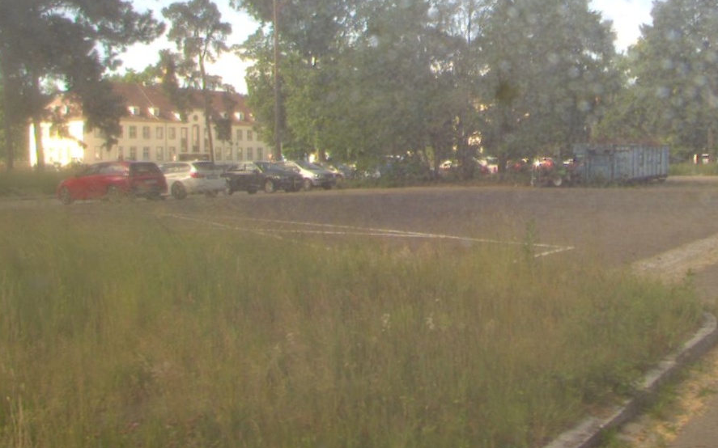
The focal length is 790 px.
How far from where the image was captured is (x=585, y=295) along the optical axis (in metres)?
6.32

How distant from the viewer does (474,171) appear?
119ft

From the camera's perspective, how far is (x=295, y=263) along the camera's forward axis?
21.9ft

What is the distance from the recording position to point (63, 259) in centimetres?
705

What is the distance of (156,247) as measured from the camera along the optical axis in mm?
6828

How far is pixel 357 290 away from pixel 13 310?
264cm

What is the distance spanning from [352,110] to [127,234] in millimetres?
29112

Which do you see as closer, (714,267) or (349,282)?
(349,282)

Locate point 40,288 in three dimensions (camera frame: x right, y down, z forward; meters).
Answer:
(-2.61, 0.50, 6.92)

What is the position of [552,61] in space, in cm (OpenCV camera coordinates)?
(782, -629, 3103)

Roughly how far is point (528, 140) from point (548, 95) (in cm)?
230

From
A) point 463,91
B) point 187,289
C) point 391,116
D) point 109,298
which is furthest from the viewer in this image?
point 391,116

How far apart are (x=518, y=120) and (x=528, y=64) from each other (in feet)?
11.3

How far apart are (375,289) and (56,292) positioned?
264 cm

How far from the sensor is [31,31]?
22.3m

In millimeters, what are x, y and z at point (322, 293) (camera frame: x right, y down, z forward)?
(-266, 510, 6305)

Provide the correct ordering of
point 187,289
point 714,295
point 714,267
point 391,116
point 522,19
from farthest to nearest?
point 391,116, point 522,19, point 714,267, point 714,295, point 187,289

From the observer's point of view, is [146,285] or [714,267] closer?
[146,285]

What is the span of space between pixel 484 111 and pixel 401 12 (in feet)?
18.9

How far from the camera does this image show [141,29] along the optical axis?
23066 millimetres

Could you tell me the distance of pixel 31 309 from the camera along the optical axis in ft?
21.7

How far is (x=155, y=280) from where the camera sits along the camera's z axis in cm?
663

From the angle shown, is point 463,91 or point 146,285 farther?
point 463,91
